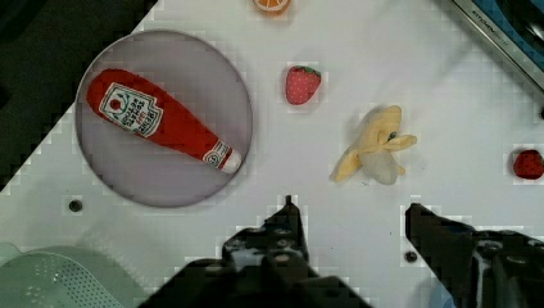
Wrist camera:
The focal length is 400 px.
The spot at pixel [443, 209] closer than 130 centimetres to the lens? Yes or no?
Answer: yes
